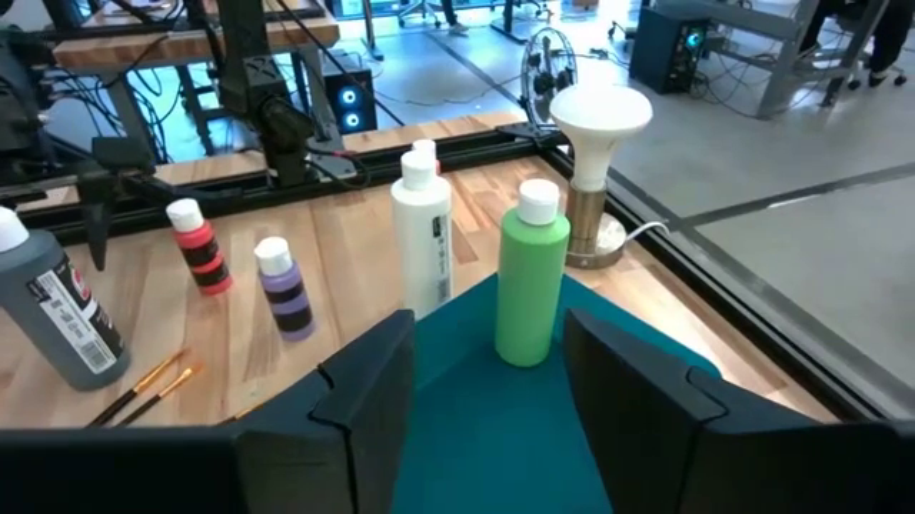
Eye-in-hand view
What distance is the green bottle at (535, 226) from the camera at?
32.6 cm or so.
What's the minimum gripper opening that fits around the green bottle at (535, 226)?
About 4.8 cm, judging by the image.
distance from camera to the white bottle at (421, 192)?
I'd say 37.1 cm.
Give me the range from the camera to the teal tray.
Approximately 34.1 cm.
